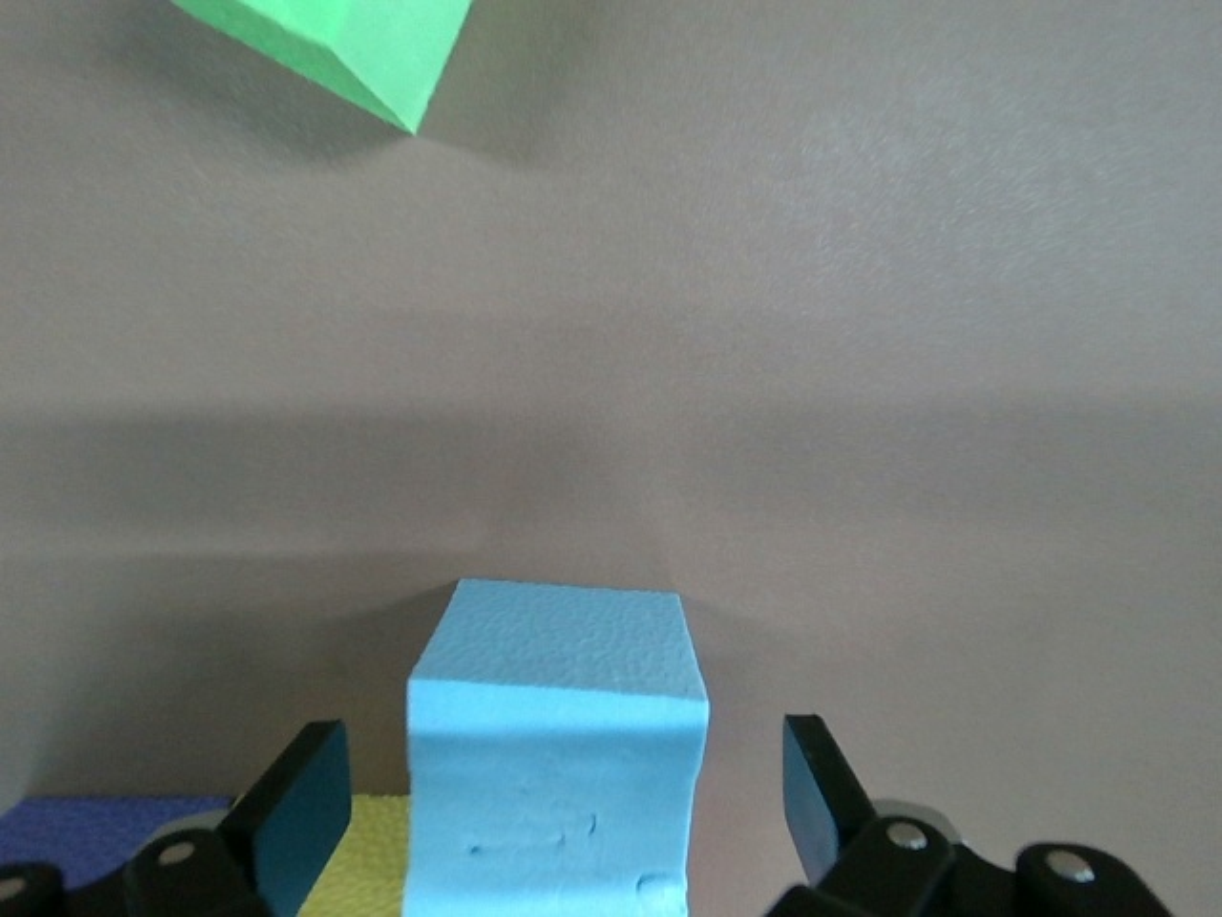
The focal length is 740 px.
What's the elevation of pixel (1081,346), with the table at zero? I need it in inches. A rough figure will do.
0 in
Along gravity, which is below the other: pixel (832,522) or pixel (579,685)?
Pixel (832,522)
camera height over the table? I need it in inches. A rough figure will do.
7 in
